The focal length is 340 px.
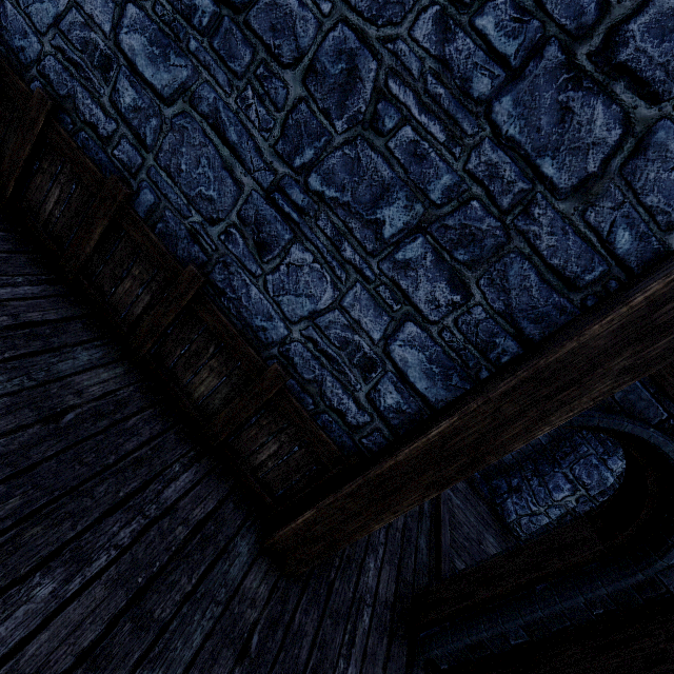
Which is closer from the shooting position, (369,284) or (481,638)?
(369,284)

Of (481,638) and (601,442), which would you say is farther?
(601,442)

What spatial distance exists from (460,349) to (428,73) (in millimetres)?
1671

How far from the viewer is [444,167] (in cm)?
205

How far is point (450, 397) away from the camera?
2.33 metres

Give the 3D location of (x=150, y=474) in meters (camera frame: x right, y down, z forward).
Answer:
(-1.39, 1.02, 2.51)

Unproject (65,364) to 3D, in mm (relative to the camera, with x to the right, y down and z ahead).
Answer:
(-2073, 213, 2576)

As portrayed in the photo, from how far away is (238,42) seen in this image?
2.24 m

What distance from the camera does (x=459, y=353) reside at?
225 centimetres

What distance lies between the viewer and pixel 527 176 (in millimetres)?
1938

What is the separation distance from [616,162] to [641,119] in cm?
21

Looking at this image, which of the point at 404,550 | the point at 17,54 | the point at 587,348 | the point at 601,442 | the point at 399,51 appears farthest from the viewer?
the point at 601,442

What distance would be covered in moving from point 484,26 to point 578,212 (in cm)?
114

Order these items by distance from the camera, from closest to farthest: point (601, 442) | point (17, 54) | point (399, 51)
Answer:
point (399, 51) < point (17, 54) < point (601, 442)

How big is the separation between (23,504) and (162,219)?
2.07m

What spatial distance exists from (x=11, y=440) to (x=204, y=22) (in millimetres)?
2961

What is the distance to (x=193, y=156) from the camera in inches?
98.3

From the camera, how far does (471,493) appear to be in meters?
6.67

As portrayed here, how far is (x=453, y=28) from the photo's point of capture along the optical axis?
1.89m

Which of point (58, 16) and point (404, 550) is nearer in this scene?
point (58, 16)

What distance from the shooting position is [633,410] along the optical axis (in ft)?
7.50

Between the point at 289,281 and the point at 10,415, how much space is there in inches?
77.2

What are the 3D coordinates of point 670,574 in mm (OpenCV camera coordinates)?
(2411, 1718, 2438)
